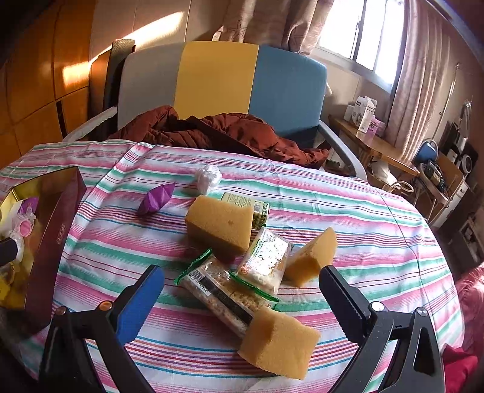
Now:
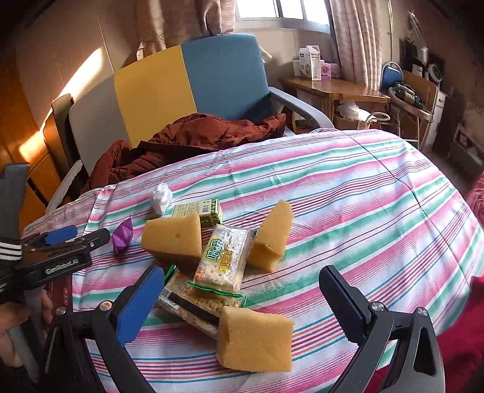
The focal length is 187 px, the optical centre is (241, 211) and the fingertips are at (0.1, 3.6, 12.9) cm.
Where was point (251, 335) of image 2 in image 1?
[288, 338]
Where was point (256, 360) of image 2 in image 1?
[284, 364]
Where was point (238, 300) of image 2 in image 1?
[271, 304]
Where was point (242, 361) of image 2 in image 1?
[272, 362]
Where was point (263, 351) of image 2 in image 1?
[292, 356]
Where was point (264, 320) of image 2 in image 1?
[303, 326]
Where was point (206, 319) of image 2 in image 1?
[237, 314]
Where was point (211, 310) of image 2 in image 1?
[244, 306]
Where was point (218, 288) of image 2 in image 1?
[257, 287]
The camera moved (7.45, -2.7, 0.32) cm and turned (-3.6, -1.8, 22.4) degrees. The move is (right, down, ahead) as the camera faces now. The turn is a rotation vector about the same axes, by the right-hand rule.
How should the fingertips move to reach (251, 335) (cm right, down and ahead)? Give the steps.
In image 1: (288, 338)
Lens distortion: too large to triangulate
Depth ≈ 13.1 cm
Right of the camera ≈ 0.8 cm
Down from the camera ≈ 10.3 cm
From the fingertips = (right, down, depth) - fingertips = (0.8, 10.3, 13.1) - (0.1, 3.6, 12.9) = (0.7, 6.7, 0.2) cm
Between the fingers? no
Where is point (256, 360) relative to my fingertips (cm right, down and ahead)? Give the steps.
In image 1: (284, 364)
Lens distortion: too large to triangulate
Depth ≈ 12.1 cm
Right of the camera ≈ 1.3 cm
Down from the camera ≈ 12.8 cm
From the fingertips = (right, down, depth) - fingertips = (1.3, 12.8, 12.1) - (0.1, 3.6, 12.9) = (1.2, 9.2, -0.8) cm
Between the fingers? no
